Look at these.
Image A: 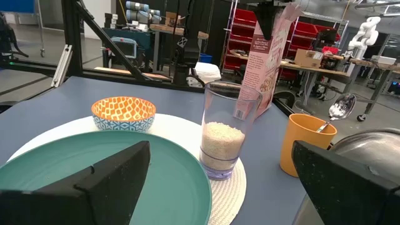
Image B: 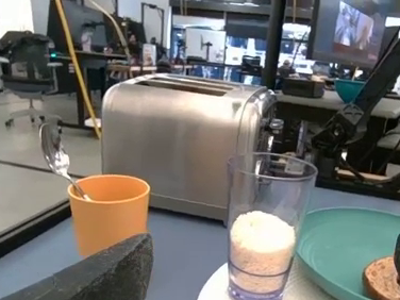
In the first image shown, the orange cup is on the right.
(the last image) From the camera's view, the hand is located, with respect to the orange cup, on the right.
